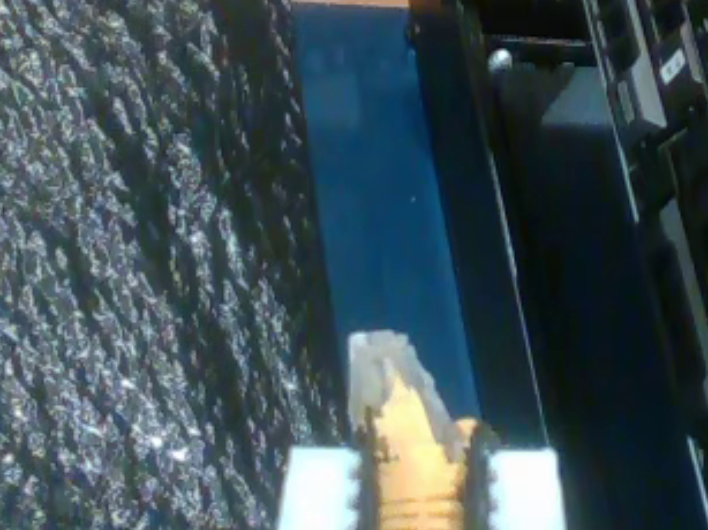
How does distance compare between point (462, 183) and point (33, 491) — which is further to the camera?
point (462, 183)

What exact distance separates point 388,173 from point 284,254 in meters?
0.098

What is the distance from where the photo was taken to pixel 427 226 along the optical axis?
1.950ft

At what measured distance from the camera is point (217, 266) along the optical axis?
0.498 meters

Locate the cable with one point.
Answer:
(418, 496)

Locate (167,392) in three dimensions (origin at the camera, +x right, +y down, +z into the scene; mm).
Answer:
(-62, 42, 475)

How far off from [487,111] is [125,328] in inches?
7.50

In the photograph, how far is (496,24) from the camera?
0.614 metres

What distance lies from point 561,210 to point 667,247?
0.150 metres

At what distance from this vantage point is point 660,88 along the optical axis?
1.437 ft

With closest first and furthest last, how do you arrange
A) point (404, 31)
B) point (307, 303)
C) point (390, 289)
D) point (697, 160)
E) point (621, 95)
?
1. point (697, 160)
2. point (621, 95)
3. point (307, 303)
4. point (390, 289)
5. point (404, 31)

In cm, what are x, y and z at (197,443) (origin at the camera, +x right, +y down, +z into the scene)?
(-5.2, 5.9, 47.4)

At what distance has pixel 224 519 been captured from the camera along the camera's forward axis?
46.9cm

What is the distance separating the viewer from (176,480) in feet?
1.532

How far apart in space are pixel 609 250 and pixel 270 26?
17.1 cm

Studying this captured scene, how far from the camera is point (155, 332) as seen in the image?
47.9cm

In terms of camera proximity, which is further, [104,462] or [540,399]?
[540,399]

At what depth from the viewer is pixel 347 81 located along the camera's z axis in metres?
0.603
